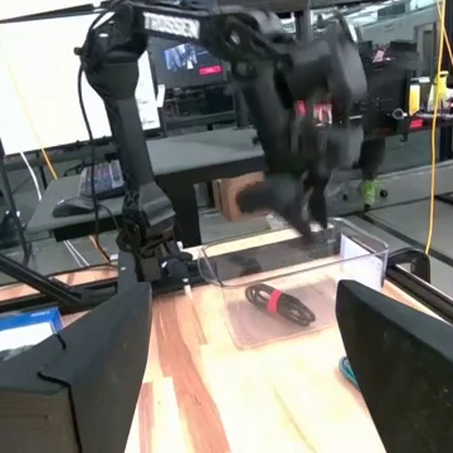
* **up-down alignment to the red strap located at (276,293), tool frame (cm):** down: 20
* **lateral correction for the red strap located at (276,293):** right
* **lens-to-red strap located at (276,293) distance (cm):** 51
